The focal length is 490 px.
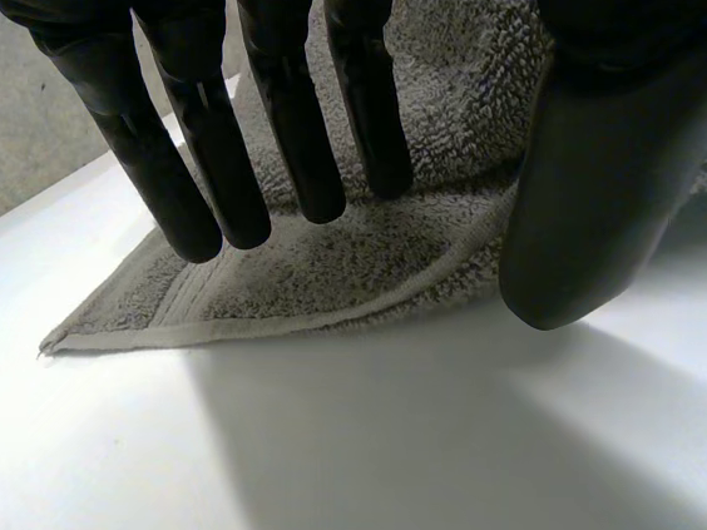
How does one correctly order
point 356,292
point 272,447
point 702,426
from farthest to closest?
point 356,292 > point 272,447 > point 702,426

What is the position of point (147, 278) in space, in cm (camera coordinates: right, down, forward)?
(-9.0, 0.6, 21.3)

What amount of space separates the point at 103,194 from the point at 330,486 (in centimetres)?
40.4

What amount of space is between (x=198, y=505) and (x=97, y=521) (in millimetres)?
32

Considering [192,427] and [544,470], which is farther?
[192,427]

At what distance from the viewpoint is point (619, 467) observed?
0.09 metres

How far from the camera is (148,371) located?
17.3 cm

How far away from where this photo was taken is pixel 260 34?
0.14 metres

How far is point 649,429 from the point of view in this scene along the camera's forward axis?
0.315ft

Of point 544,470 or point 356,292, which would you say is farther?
point 356,292

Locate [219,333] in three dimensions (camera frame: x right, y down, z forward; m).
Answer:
(-0.046, 0.024, 0.169)

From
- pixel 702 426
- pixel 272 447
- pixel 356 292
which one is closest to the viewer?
pixel 702 426

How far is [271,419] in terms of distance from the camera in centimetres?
13.3

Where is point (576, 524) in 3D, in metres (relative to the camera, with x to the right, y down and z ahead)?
(0.040, 0.047, 0.087)

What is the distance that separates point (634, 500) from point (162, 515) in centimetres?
10.7

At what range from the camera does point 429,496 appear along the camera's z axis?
101 mm

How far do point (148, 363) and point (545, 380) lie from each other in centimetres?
13.5

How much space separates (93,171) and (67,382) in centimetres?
48.3

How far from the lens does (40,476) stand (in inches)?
5.96

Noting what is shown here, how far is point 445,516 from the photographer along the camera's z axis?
9.6 centimetres

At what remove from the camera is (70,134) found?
0.63 m

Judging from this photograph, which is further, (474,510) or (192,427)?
(192,427)

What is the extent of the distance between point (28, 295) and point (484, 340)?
290mm
